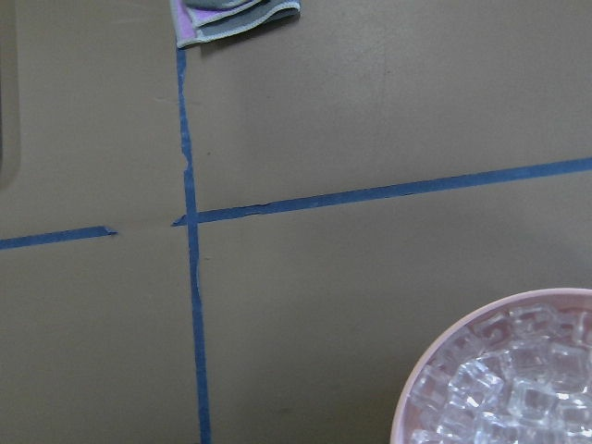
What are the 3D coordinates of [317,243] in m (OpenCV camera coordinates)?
(0.018, 0.020, 0.369)

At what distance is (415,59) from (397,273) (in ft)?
0.610

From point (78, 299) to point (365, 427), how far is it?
282 mm

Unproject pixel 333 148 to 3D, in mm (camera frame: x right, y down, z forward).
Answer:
(32, -63, 375)

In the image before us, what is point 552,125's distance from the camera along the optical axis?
13.70 inches

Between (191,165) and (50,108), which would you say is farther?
(50,108)

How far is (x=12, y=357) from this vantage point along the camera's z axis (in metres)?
0.404

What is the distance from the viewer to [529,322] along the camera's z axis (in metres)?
0.287

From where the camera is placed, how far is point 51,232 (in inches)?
16.20

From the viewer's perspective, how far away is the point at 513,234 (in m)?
0.344

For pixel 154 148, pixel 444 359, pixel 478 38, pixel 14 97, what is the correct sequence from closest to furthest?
pixel 444 359 → pixel 478 38 → pixel 154 148 → pixel 14 97

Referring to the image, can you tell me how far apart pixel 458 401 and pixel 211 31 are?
0.367m

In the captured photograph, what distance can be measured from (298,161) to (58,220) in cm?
23.9

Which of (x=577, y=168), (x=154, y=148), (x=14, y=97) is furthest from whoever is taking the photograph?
(x=14, y=97)

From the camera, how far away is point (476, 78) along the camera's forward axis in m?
0.362

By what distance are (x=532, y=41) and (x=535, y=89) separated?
0.139 feet

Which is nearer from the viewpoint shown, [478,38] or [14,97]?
[478,38]

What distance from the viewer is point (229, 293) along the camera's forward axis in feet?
1.235

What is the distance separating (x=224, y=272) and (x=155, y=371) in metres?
0.107

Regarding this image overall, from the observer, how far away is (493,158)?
0.353 meters

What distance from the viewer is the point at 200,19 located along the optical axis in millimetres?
397

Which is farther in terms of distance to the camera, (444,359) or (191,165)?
(191,165)

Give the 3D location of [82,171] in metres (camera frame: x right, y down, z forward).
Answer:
(-0.207, -0.047, 0.413)
